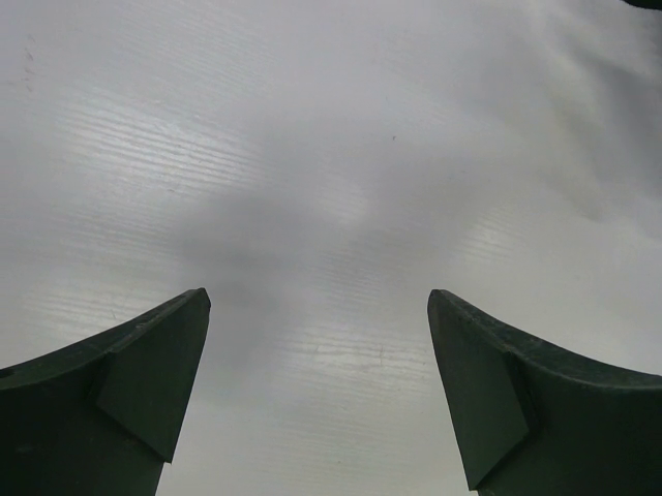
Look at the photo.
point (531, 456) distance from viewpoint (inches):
3.0
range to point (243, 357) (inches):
9.1
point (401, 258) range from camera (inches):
9.9
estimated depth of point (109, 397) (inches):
3.3
